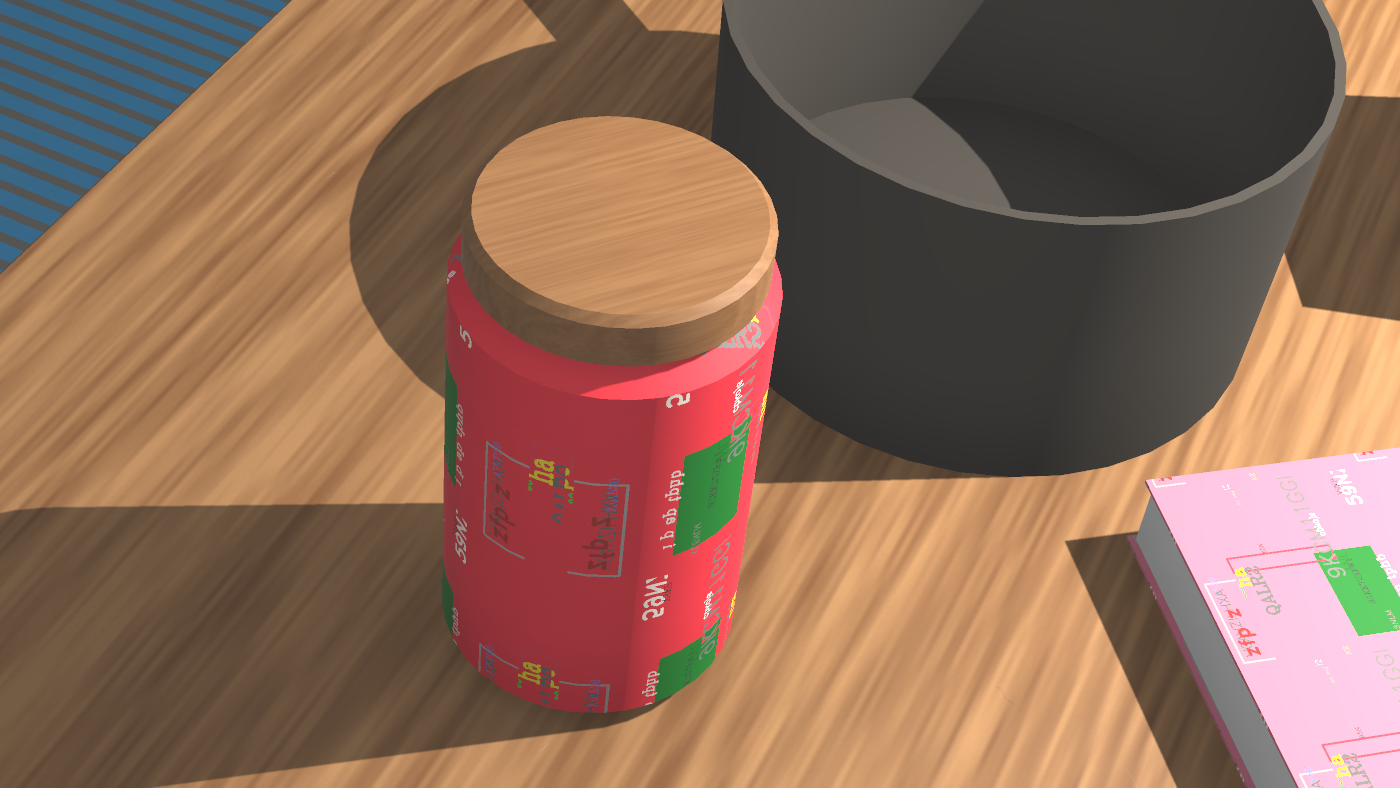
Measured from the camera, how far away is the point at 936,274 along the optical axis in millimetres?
591

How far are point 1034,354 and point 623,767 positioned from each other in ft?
0.499

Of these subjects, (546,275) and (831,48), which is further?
(831,48)

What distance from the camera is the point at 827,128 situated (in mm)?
734

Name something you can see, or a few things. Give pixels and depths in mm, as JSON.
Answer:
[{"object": "jar", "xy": [604, 408], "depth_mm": 489}]

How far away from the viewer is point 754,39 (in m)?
0.683

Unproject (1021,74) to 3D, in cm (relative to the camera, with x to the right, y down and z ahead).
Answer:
(10.3, -10.2, 74.1)

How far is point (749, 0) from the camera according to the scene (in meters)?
0.664

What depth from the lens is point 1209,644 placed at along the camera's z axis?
0.590 meters

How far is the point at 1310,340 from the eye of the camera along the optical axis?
0.691 metres

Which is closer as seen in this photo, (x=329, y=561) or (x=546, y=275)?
(x=546, y=275)

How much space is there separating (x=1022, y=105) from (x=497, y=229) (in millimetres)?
303

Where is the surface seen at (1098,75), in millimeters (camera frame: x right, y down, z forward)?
(125, -100, 731)

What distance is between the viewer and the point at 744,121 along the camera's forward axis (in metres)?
0.614

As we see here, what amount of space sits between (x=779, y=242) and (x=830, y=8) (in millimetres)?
118

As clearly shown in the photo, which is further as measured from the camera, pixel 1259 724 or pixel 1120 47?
pixel 1120 47

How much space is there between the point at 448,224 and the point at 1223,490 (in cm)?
24.0

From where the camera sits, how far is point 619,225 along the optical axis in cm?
49.5
